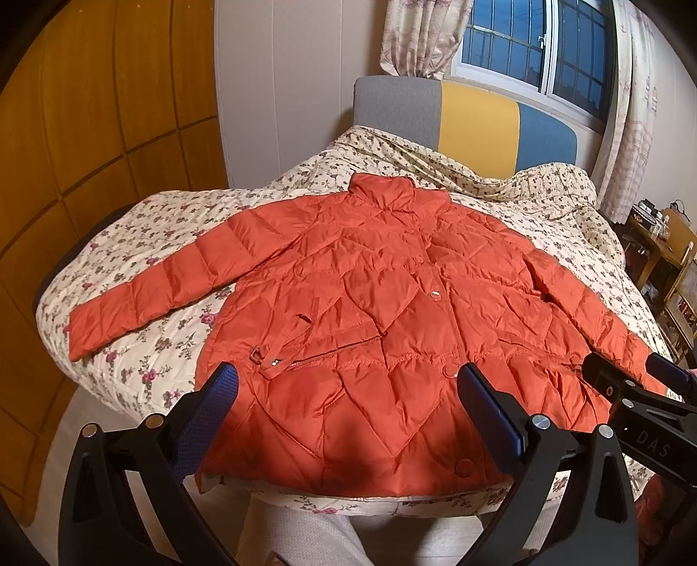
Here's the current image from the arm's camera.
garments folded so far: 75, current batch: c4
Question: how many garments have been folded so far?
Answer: 75 garments have been folded so far.

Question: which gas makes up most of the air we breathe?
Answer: nitrogen

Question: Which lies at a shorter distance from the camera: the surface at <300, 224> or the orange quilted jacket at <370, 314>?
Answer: orange quilted jacket at <370, 314>

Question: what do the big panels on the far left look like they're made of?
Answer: wood, or something wood-look

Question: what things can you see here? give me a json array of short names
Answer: ["jacket", "bed", "floral cover", "headboard", "window", "curtains", "table", "gripper jaws"]

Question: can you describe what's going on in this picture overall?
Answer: a puffy orange-red jacket is spread out flat on a bed with a flowery cover, with its sleeves out to the sides. black gripper jaws reach in from the bottom, and there's a window with curtains at the back. a small cluttered table sits off to the right.

